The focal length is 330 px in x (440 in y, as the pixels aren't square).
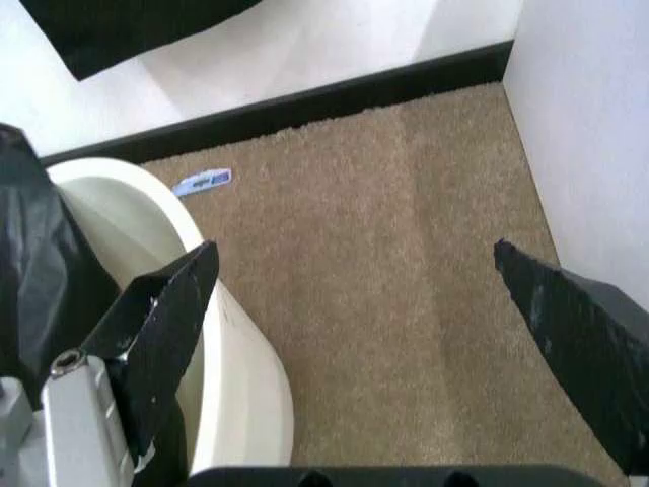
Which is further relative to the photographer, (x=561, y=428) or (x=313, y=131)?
(x=313, y=131)

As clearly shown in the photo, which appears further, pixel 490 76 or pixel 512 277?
pixel 490 76

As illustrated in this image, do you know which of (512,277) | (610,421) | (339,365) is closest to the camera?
(610,421)

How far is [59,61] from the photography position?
434mm

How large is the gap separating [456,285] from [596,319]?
376mm

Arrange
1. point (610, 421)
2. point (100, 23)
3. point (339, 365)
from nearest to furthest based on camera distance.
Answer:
point (610, 421) < point (100, 23) < point (339, 365)

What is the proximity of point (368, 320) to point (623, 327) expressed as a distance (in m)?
0.375

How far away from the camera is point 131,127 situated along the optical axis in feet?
1.719

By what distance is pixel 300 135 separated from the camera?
534 mm

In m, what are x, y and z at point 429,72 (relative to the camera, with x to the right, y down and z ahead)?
(0.156, -0.187, 0.468)

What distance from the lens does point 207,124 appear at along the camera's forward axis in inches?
20.57

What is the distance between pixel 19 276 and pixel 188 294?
23.8 cm

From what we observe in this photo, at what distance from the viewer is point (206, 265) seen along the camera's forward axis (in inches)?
4.41

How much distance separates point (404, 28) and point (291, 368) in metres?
0.365

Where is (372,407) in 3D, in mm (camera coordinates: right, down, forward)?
(65, 150, 410)

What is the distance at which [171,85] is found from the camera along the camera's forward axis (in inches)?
18.83

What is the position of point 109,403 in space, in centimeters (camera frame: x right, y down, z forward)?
(-4.3, 2.4, 6.6)

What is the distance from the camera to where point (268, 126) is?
1.746 ft

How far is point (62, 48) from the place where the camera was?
0.337 metres

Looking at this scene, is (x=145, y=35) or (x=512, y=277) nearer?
(x=512, y=277)

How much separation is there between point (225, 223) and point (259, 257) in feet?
0.233

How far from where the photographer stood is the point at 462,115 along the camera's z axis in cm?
49.2

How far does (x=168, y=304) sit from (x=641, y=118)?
363 millimetres
